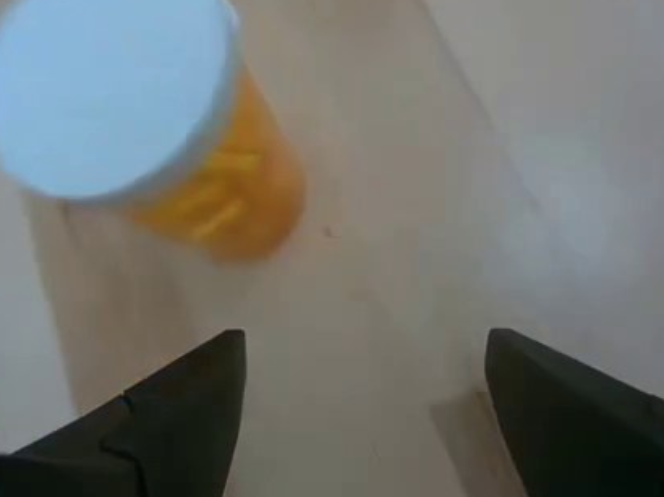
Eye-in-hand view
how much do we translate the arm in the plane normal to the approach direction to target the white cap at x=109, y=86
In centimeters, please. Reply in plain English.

To line the gripper up with the white cap at x=109, y=86, it should move 4.2 cm left and 5.2 cm up.

